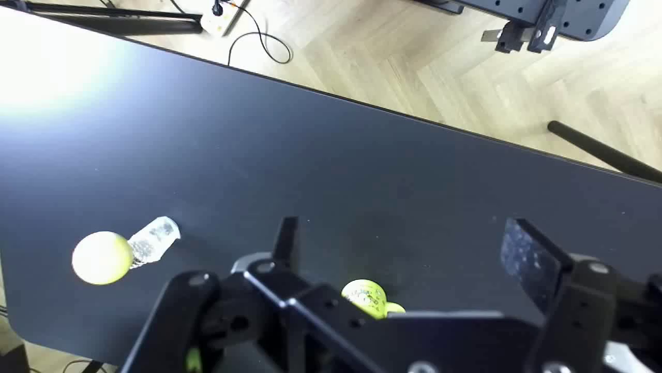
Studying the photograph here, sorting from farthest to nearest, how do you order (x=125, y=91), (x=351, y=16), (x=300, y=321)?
(x=351, y=16) > (x=125, y=91) > (x=300, y=321)

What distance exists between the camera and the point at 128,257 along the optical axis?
533 mm

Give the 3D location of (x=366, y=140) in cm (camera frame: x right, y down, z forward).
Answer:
(5.2, -7.5, 58.8)

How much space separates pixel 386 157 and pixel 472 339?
1.695ft

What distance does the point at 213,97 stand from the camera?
583 millimetres

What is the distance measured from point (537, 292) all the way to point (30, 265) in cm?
91.2

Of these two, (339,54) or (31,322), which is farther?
(339,54)

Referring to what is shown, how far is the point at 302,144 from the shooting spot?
599mm

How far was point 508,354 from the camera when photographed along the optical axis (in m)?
0.084

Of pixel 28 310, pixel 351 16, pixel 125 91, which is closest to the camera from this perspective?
pixel 125 91

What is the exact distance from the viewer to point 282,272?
11.2cm

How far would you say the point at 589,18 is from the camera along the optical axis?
463 millimetres

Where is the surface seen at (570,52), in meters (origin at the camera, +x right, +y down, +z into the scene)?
(0.760, -0.436, 1.218)

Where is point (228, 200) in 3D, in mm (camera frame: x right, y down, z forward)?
(-178, 20, 650)

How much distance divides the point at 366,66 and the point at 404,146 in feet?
2.532

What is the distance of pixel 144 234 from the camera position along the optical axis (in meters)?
0.610

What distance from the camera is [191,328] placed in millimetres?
88

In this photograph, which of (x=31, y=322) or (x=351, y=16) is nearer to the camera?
(x=31, y=322)

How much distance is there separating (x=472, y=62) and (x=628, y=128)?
0.587m

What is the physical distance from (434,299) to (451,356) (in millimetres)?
655

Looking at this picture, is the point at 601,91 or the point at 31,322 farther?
the point at 601,91

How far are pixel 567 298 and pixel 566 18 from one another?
1.630ft

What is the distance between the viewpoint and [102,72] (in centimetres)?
58.2
